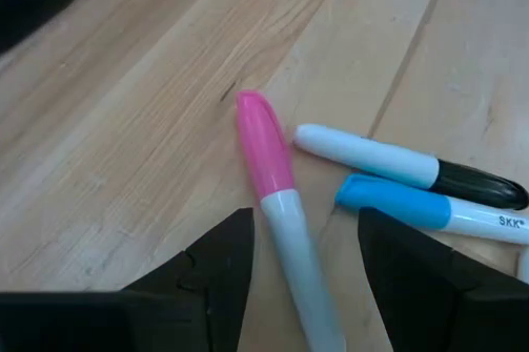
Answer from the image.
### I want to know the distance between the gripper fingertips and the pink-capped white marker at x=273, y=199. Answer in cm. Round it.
2 cm

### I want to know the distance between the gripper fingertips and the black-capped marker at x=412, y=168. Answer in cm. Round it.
4 cm

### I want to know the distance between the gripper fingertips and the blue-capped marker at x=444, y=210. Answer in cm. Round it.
4 cm

